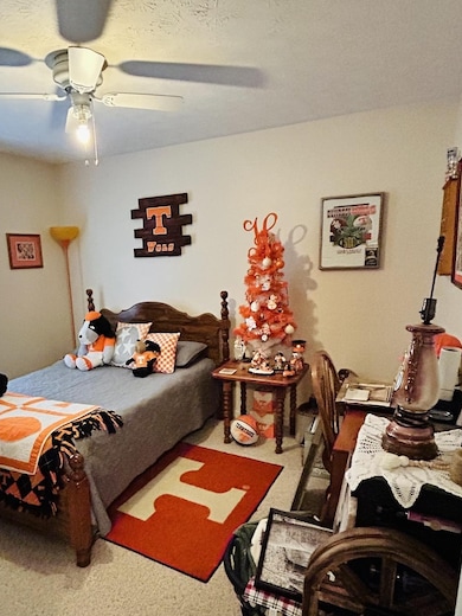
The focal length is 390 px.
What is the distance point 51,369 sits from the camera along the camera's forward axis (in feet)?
10.8

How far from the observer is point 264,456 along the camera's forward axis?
2925 mm

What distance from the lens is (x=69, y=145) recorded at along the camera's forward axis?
11.0ft

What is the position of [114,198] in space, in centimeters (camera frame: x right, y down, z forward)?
(-118, -105, 388)

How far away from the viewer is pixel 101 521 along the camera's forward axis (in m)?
1.90

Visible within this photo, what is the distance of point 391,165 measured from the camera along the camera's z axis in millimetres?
3129

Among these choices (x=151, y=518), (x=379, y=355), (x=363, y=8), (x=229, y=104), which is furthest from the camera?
(x=379, y=355)

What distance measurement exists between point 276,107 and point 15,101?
1.68m

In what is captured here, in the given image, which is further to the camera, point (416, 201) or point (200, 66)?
point (416, 201)

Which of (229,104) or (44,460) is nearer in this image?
(44,460)

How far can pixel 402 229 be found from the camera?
315 centimetres

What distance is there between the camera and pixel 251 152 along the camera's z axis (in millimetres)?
3441

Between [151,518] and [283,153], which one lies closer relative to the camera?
[151,518]

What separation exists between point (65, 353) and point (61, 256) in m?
1.07

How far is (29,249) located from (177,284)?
152cm

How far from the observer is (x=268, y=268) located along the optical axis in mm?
3157

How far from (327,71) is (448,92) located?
956 mm

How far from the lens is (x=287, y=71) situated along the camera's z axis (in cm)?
234

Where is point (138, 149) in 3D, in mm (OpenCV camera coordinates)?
(-889, -1422, 3707)

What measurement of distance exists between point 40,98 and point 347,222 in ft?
7.39

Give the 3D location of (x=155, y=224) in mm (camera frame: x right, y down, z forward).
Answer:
(-741, -759, 3744)

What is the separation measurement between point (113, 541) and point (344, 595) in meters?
1.46

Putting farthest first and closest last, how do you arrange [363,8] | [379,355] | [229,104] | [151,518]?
[379,355]
[229,104]
[151,518]
[363,8]
